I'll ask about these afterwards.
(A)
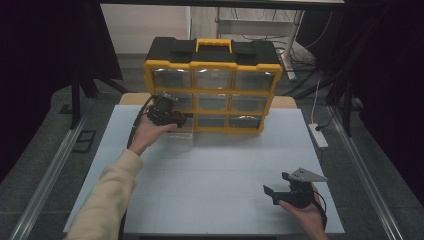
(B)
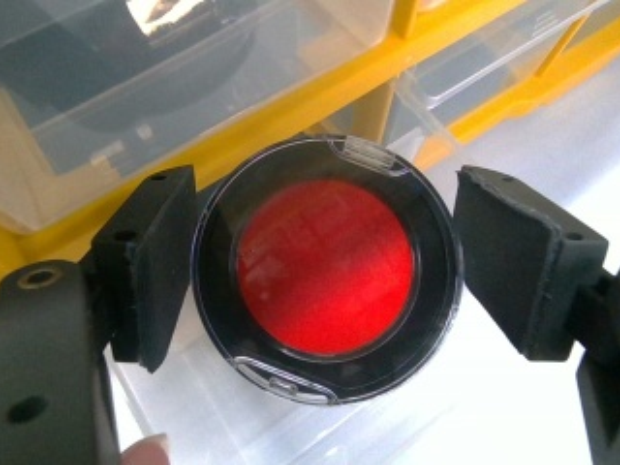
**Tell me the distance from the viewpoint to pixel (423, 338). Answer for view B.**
87 mm

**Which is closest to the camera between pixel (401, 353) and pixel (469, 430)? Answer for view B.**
Pixel (401, 353)

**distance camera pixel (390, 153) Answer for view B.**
93 mm

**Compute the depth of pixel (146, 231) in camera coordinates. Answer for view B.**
74 mm

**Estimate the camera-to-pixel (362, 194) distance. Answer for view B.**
91 mm

